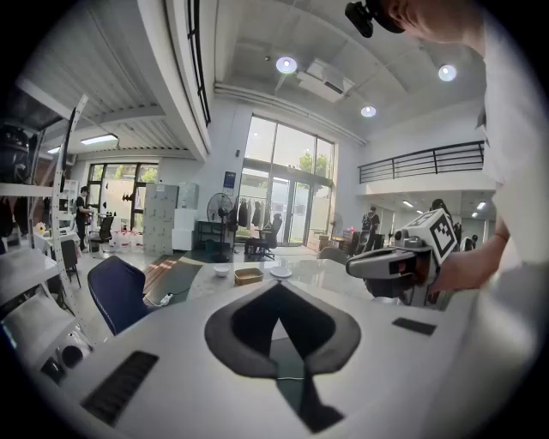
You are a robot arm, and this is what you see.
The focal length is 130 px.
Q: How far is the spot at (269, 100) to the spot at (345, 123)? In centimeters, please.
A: 317
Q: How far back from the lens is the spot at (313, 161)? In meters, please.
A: 4.56
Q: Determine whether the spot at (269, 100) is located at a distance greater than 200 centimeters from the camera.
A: yes
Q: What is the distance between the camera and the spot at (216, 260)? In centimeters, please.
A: 250
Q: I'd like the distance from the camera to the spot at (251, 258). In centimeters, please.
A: 297
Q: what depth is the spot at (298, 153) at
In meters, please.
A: 4.37
